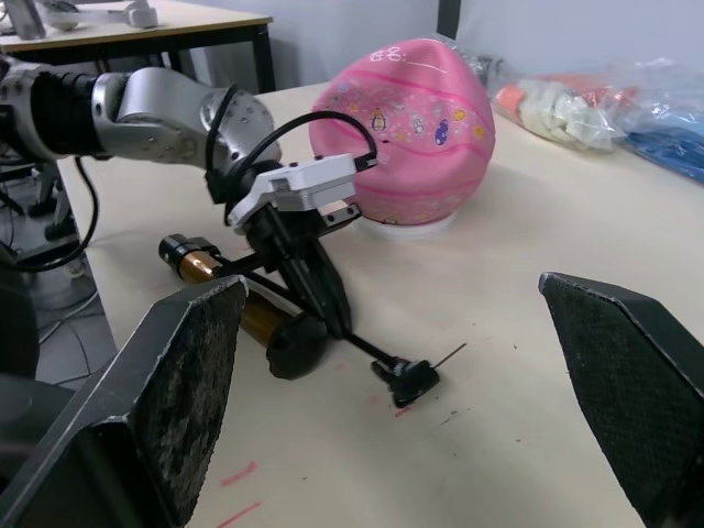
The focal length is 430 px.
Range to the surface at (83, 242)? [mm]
417
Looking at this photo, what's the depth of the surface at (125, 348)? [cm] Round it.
6
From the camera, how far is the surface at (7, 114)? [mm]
298
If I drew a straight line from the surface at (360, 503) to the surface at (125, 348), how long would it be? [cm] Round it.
19
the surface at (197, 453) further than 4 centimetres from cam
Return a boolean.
true
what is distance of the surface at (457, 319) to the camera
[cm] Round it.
32
